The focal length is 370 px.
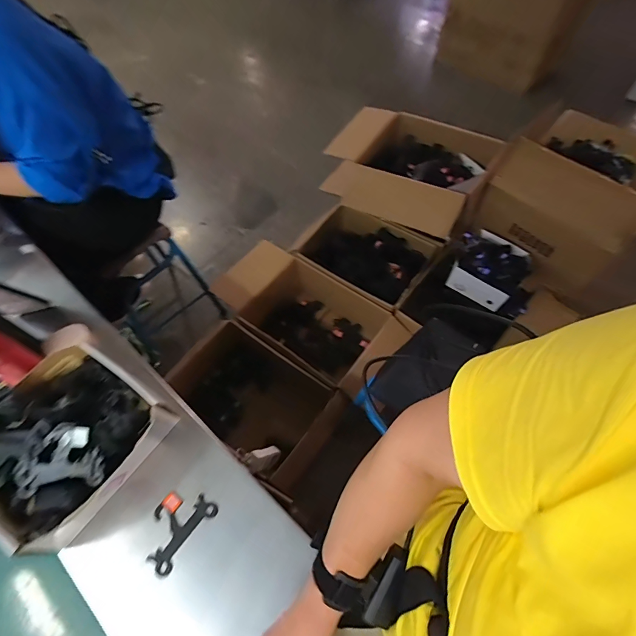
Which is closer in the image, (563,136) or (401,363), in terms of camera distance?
(401,363)

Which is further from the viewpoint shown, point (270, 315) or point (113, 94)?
point (270, 315)

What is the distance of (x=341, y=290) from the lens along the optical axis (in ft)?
4.301

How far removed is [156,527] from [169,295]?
3.683 feet

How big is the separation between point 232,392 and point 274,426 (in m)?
0.185

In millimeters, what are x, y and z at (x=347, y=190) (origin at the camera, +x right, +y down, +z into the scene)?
(107, -461, 1349)

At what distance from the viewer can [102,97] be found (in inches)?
31.10

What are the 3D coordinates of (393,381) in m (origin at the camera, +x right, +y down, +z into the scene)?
(0.158, 0.132, 0.776)

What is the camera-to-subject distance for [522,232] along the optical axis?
4.033 ft

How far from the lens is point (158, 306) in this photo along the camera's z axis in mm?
1501

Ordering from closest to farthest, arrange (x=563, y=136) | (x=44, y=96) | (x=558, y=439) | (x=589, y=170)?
(x=558, y=439) → (x=44, y=96) → (x=589, y=170) → (x=563, y=136)

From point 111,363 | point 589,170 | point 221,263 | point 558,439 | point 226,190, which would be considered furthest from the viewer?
point 226,190

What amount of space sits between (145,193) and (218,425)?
740 millimetres

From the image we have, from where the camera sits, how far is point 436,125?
141.3cm

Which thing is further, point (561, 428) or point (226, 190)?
point (226, 190)

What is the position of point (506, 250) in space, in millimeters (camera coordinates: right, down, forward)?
(603, -217, 1190)

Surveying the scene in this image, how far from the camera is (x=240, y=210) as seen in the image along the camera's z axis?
1704 mm

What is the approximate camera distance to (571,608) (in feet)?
0.470

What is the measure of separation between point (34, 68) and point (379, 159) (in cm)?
105.8

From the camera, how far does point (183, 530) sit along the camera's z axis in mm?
512

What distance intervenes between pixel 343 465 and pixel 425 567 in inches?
29.42

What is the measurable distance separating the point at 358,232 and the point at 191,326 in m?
0.766

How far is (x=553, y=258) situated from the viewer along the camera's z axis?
123.3cm
